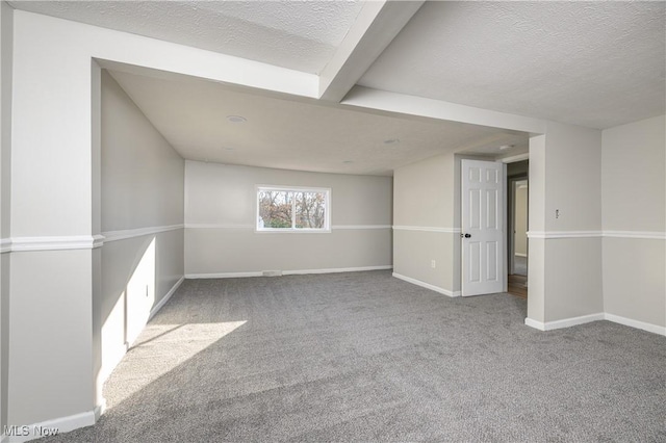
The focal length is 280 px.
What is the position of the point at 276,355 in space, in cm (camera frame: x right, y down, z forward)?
(-47, 110, 227)

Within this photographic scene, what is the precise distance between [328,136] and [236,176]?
2.63 metres

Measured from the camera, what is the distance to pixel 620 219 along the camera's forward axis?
9.73 feet

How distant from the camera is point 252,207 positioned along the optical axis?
5.36m

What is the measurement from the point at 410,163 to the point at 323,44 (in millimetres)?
3693

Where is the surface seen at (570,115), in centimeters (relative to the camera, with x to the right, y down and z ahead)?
(231, -102, 267)

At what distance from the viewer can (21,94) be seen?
4.52ft

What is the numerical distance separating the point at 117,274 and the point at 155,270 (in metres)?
1.12

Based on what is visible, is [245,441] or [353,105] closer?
[245,441]

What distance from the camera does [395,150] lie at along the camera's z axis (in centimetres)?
398

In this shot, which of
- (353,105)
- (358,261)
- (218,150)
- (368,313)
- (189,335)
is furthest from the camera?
(358,261)

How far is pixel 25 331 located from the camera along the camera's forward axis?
4.55 feet

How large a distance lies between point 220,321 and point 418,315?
88.4 inches

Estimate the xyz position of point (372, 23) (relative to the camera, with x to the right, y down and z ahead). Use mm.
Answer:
(176, -896, 1243)

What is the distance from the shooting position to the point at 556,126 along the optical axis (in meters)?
2.85

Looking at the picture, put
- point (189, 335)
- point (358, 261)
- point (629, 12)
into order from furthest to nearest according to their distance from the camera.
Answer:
point (358, 261) → point (189, 335) → point (629, 12)

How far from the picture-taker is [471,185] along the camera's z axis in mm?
4113

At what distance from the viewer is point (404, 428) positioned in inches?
57.9

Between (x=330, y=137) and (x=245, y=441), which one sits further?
(x=330, y=137)

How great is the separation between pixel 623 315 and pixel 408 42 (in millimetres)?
3686

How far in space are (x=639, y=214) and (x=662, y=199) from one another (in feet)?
0.73

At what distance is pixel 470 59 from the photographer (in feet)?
5.65

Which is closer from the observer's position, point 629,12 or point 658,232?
point 629,12
